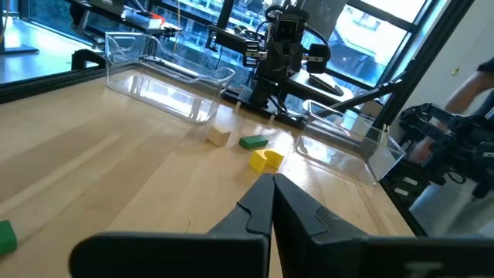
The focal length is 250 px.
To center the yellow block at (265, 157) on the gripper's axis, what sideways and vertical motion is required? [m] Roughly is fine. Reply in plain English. In the gripper's own frame, pointing the fingers straight at the yellow block at (265, 157) calls for a shift of 0.02 meters right and 0.13 meters down.
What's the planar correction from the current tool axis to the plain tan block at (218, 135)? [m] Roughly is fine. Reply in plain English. To center the plain tan block at (218, 135) on the tool axis, the gripper moves 0.07 meters left and 0.10 meters down.
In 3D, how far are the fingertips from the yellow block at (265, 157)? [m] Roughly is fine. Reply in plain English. From the end effector fingertips to the yellow block at (265, 157) it is 0.35 meters.
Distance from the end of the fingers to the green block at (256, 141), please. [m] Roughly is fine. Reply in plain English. Measured at the fingertips, my distance to the green block at (256, 141) is 0.44 meters.
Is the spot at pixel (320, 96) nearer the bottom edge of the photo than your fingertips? No.
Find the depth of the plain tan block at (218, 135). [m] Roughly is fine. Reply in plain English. The z-distance from the camera to the plain tan block at (218, 135) is 0.49 meters.
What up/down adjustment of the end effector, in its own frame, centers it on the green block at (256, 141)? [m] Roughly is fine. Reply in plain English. In gripper coordinates, the vertical correction needed to align with the green block at (256, 141) is 0.13 meters down.
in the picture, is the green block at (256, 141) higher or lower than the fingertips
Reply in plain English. In the picture, the green block at (256, 141) appears higher than the fingertips.
